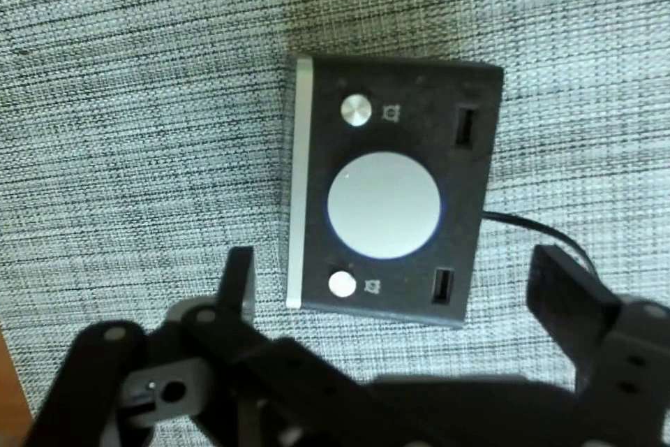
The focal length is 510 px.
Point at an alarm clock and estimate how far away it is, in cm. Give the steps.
Position in the image: (395, 196)
Edge pixels: (382, 316), (399, 58)
Apparent size = sqrt((399 - 382)**2 + (316 - 58)**2) = 259 px
Real size ~ 9.3 cm
Distance from the camera = focal length * real size / apparent size = 510 * 9.3 / 259 = 18.3 cm
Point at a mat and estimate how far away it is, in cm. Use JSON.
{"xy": [127, 154], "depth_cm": 25.8}
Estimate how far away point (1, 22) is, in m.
0.25
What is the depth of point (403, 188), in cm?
17.5
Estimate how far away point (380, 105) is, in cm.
16.8
